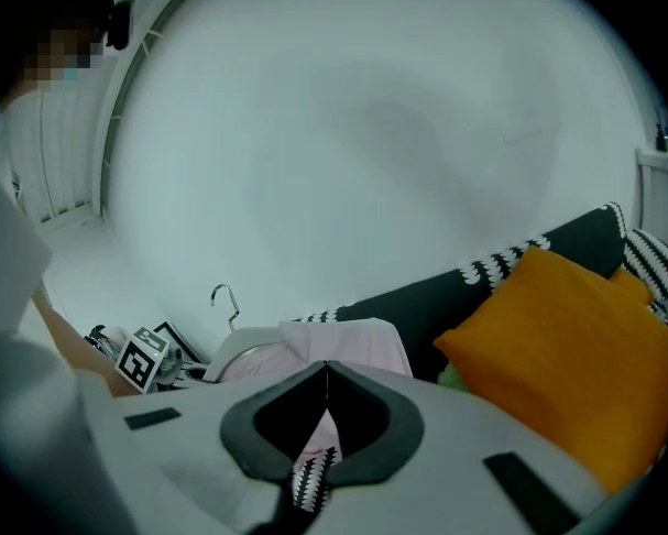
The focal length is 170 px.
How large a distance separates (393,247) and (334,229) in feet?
0.631

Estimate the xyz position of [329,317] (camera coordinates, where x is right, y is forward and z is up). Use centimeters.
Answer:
(-1.7, 62.3, -19.4)

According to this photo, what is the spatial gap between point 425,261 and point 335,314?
1.217ft

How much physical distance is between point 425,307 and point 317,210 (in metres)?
0.448

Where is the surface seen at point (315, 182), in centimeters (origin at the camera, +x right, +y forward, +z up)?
(-5.6, 47.0, 25.9)

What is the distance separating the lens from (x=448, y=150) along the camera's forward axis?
1.077 ft

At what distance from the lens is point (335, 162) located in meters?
0.429

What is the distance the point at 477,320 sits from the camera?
0.325 metres

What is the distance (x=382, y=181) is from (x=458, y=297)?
39.6cm

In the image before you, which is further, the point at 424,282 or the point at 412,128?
the point at 424,282

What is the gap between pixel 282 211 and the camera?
21.17 inches

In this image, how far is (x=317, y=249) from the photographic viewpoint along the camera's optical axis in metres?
0.562

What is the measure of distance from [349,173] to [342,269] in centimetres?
30.1

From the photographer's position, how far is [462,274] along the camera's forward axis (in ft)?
1.408

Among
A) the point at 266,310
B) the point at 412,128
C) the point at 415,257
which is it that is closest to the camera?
the point at 412,128

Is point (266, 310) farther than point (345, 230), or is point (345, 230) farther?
point (266, 310)

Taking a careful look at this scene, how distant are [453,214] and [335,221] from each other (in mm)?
348

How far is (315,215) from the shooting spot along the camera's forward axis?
0.516m

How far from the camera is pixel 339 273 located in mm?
572

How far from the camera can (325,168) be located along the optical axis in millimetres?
445

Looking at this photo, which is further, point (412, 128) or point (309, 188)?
point (309, 188)

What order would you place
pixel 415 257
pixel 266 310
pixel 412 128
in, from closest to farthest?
pixel 412 128 < pixel 415 257 < pixel 266 310

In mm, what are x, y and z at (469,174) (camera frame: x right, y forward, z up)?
(357, 336, 248)
